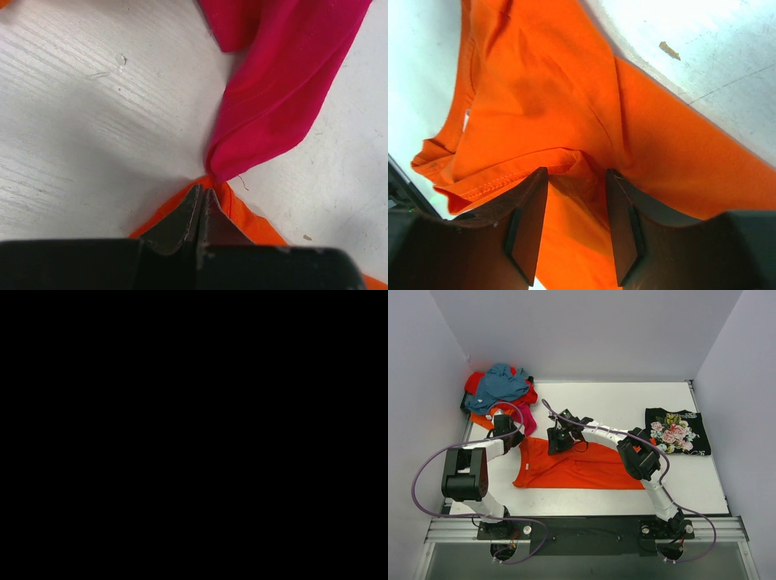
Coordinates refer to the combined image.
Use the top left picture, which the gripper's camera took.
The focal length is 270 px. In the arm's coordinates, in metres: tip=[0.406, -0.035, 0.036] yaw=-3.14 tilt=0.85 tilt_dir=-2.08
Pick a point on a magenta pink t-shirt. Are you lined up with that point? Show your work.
Magenta pink t-shirt: pixel (280, 87)
Going straight down, the gripper lands at: (189, 186)
Error right in the picture ≈ 0.041 m
Error up in the picture ≈ 0.059 m
Picture right, in the arm's axes = (cos(yaw), sin(yaw)) = (cos(-3.14), sin(-3.14)) = (-1.000, -0.002)
Picture up, in the arm's axes = (-sin(yaw), cos(yaw)) = (0.002, -1.000)
Move = error right · picture right + error up · picture up = 0.041 · (-1.000, -0.002) + 0.059 · (0.002, -1.000) = (-0.041, -0.059) m
Goal = tip + move = (0.406, -0.035) + (-0.041, -0.059) = (0.365, -0.094) m
Distance to move = √((-0.041)² + (-0.059)²) = 0.072 m
Lined up (within 0.02 m)? 0.072 ≥ 0.02, so no
